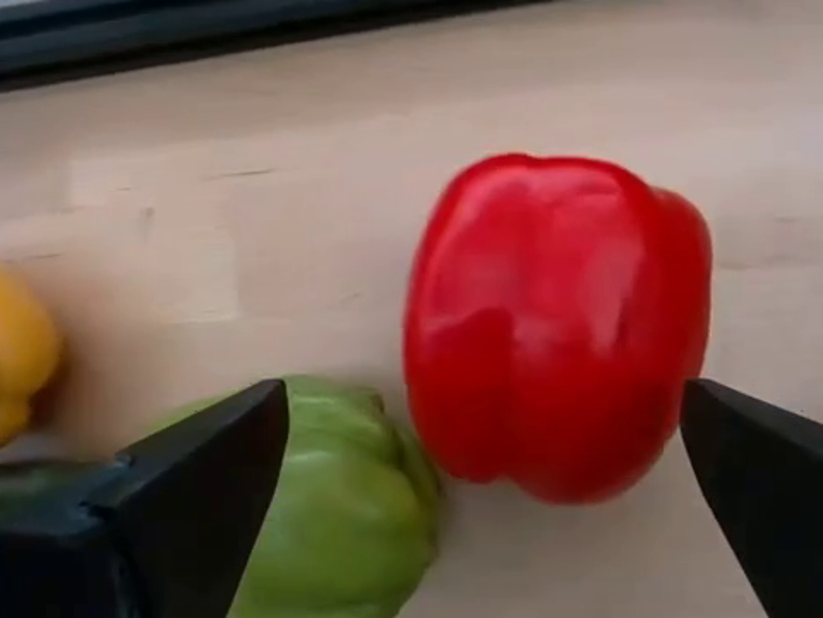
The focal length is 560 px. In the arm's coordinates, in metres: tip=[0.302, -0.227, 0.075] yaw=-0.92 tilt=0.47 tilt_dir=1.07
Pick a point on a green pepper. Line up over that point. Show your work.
Green pepper: at (331, 505)
Where the gripper would land: (505, 395)
Error right in the image ≈ -0.044 m
Error up in the image ≈ -0.028 m
Image right, in the arm's axes = (cos(yaw), sin(yaw)) = (cos(-0.92), sin(-0.92)) = (0.606, -0.796)
Image up, in the arm's axes = (-sin(yaw), cos(yaw)) = (0.796, 0.606)
Move = error right · image right + error up · image up = -0.044 · (0.606, -0.796) + (-0.028) · (0.796, 0.606) = (-0.049, 0.018) m
New position = tip + move = (0.302, -0.227) + (-0.049, 0.018) = (0.253, -0.209) m
Length of the move = √((-0.049)² + 0.018²) = 0.052 m
Lined up to begin with (within 0.02 m)? 0.052 ≥ 0.02, so no
